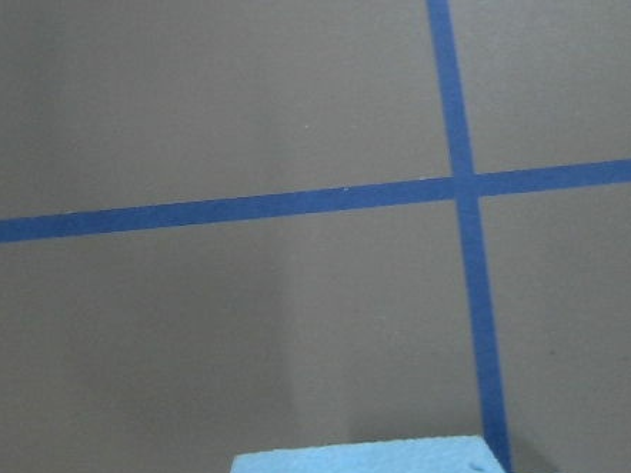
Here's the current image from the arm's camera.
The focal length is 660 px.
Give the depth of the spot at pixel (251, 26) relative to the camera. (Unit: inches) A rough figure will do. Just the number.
12
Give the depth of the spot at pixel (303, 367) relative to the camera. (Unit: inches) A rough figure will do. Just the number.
11
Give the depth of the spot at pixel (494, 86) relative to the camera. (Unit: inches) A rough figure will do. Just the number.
11
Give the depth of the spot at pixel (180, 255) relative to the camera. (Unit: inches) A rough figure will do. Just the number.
11
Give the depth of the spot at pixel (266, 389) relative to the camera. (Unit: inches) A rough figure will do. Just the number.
11
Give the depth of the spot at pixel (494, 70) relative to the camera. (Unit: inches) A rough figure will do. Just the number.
11
